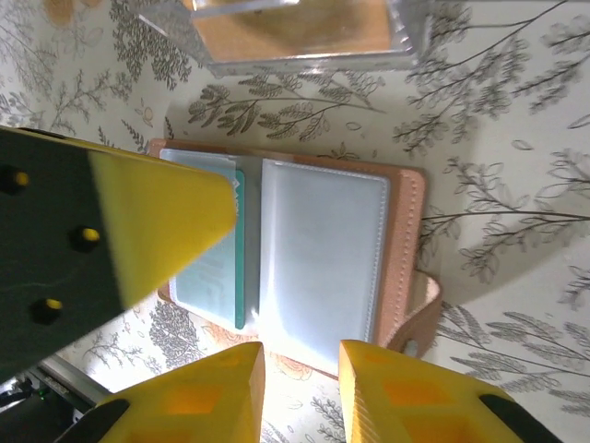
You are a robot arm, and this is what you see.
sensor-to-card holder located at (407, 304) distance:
0.145 m
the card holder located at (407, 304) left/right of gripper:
right
